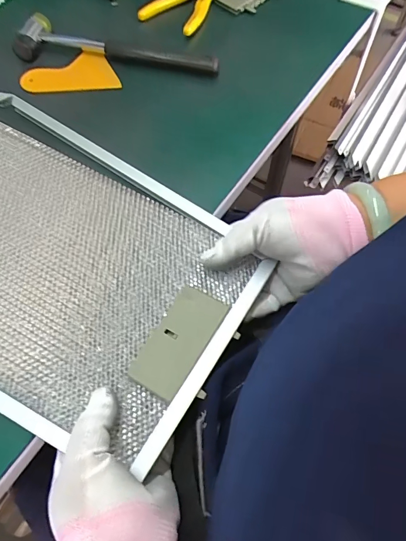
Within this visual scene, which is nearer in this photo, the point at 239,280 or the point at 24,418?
the point at 24,418

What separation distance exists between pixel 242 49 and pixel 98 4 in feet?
0.696

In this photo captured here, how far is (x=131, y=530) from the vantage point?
0.213 meters

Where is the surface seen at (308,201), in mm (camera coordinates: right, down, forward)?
(82, -54, 302)

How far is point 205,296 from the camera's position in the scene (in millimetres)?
315

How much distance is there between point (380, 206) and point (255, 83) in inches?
17.29

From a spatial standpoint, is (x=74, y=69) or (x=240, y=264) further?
(x=74, y=69)

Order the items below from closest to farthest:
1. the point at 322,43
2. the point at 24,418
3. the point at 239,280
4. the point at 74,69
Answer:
1. the point at 24,418
2. the point at 239,280
3. the point at 74,69
4. the point at 322,43

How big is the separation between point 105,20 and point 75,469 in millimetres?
559

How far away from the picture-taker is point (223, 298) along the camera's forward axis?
314 millimetres

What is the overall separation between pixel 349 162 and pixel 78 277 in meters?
0.439

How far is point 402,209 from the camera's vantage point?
289 mm

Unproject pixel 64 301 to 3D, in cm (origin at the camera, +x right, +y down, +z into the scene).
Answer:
(-12.0, 2.7, 33.6)

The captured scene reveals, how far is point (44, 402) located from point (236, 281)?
172mm

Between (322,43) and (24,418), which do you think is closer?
(24,418)

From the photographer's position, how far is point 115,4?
50.9 centimetres

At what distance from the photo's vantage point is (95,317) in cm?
31.9

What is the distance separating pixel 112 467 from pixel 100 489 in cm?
1.5

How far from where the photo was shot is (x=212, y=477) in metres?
0.262

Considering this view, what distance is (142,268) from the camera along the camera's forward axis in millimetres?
329

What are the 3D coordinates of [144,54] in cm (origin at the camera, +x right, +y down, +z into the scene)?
(-6.6, -24.6, 43.9)

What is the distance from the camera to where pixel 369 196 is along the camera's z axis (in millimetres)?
295

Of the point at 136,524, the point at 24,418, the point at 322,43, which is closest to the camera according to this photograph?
the point at 136,524
